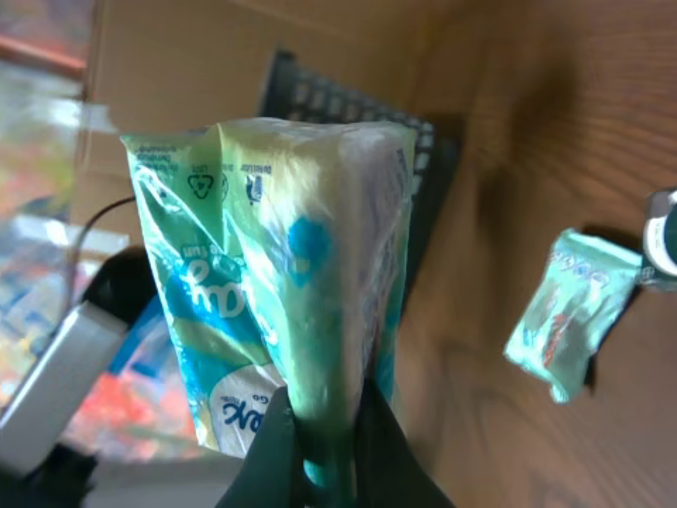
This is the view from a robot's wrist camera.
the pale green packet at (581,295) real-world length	11.1 cm
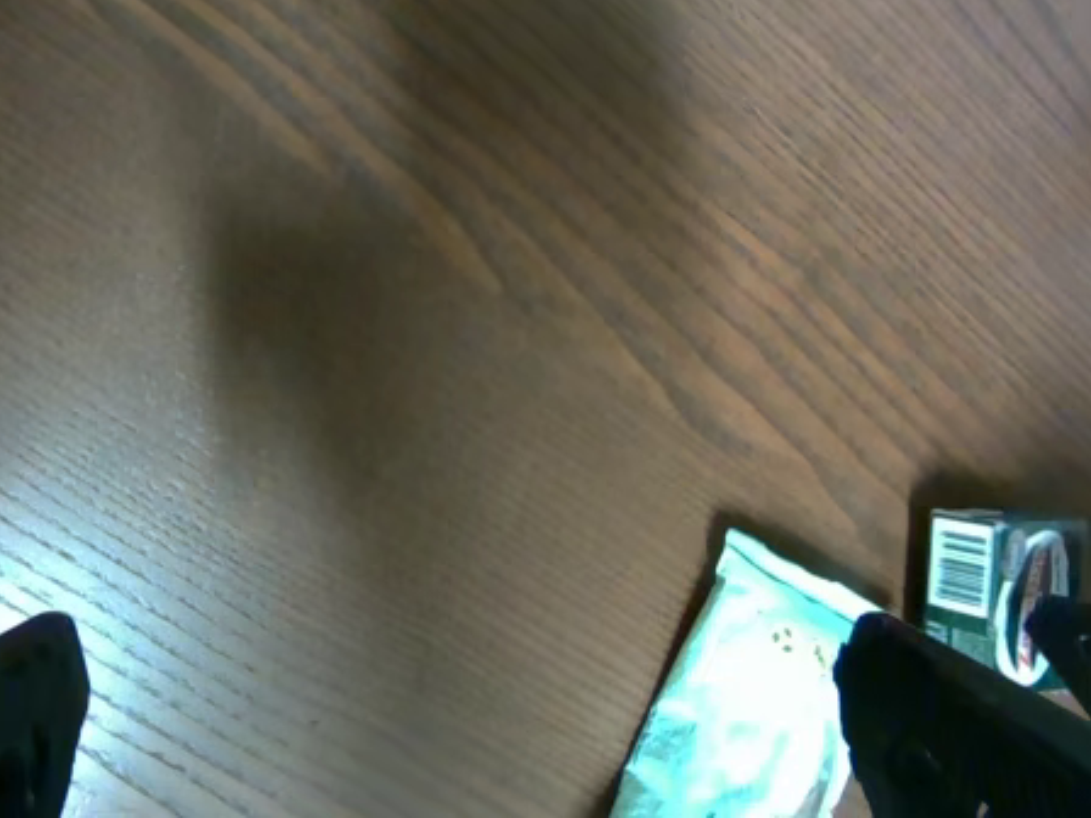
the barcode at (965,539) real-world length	3.0 cm
